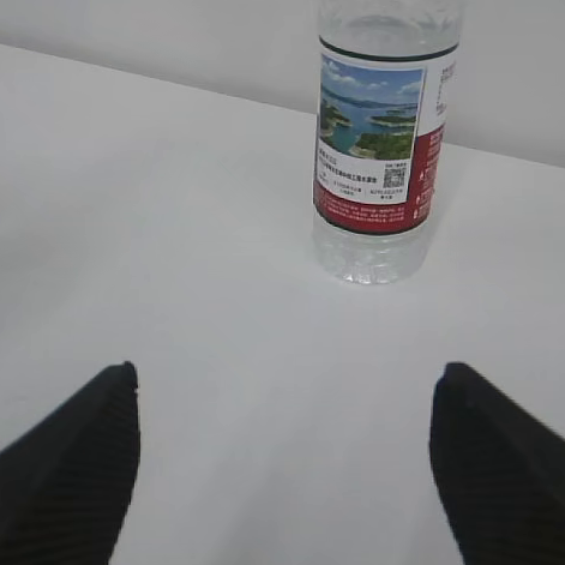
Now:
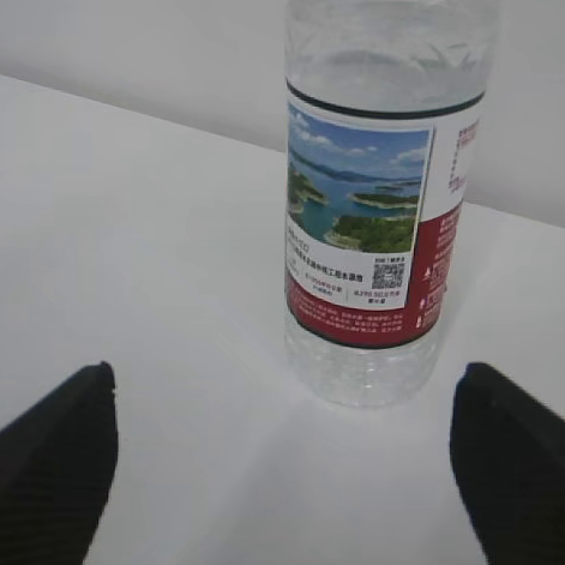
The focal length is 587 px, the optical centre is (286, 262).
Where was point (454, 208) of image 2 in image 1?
[439, 127]
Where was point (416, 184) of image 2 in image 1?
[414, 108]
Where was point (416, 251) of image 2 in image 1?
[414, 158]
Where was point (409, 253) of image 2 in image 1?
[409, 160]
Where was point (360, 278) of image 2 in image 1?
[374, 180]
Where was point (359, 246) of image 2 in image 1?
[374, 156]
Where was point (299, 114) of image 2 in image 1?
[331, 61]
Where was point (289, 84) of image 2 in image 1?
[323, 41]
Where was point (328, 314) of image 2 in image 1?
[350, 210]
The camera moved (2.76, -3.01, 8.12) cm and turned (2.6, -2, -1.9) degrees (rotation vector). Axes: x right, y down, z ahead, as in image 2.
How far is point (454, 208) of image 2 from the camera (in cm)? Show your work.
Match in image 1: (439, 127)
Lens distortion: small
Without the rotation = (439, 127) rotated by (-2.6, 2, 1.9) degrees = (464, 159)
Shift in y = 159 − 208 = -49 px
Pixels from centre = 159 − 262 = -103 px
Depth = (focal length × move down − pixels from centre × move ahead) ÷ shift = (587 × (-3.01) − (-103) × 8.12) ÷ (-49) = (-1766.87 − (-836.36)) ÷ (-49) = -930.51 ÷ (-49) = 19.0 cm
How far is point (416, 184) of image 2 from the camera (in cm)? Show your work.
Match in image 1: (414, 108)
Lens distortion: small
Without the rotation = (414, 108) rotated by (-2.6, 2, 1.9) degrees = (439, 140)
Shift in y = 140 − 184 = -44 px
Pixels from centre = 140 − 262 = -122 px
Depth = (focal length × move down − pixels from centre × move ahead) ÷ shift = (587 × (-3.01) − (-122) × 8.12) ÷ (-44) = (-1766.87 − (-990.64)) ÷ (-44) = -776.23 ÷ (-44) = 17.6 cm
